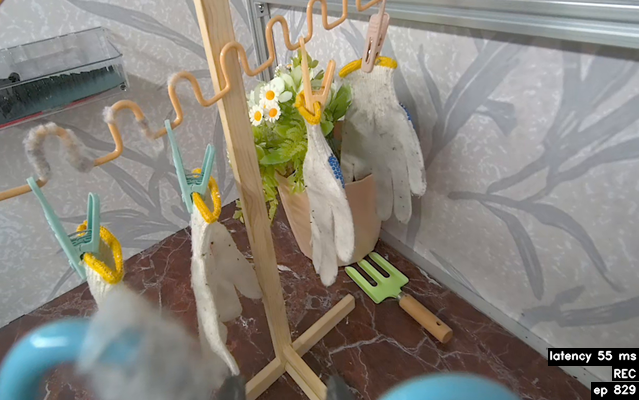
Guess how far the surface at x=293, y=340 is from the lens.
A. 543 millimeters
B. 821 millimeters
A
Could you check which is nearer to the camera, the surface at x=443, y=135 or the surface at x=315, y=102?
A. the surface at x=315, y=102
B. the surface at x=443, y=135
A
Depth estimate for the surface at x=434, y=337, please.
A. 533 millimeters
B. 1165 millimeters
A
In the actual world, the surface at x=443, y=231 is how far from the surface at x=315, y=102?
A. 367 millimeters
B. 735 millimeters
A
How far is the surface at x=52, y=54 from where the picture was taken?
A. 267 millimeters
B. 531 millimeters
B
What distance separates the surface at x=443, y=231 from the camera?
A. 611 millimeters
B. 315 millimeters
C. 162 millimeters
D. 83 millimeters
A
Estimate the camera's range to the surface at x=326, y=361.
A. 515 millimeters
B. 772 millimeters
A
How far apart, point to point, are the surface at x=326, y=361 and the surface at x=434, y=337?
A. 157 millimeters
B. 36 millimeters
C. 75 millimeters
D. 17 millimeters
A
